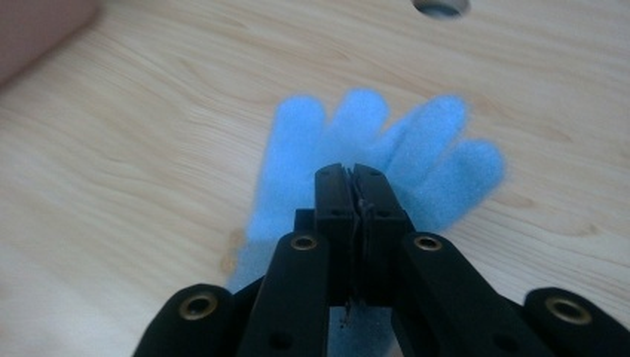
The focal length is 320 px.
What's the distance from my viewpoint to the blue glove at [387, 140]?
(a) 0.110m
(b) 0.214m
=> (b)
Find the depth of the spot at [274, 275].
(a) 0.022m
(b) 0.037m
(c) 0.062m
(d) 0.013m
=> (c)
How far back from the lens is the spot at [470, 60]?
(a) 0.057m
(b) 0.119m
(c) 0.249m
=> (c)
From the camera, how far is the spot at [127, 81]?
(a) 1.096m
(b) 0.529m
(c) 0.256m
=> (c)
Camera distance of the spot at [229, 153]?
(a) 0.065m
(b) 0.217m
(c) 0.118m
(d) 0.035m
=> (b)
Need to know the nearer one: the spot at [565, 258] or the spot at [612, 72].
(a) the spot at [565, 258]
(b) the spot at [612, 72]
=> (a)
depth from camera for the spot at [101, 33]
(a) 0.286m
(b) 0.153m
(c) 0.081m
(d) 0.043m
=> (a)
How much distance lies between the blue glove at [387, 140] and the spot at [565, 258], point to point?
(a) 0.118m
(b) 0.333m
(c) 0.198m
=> (a)
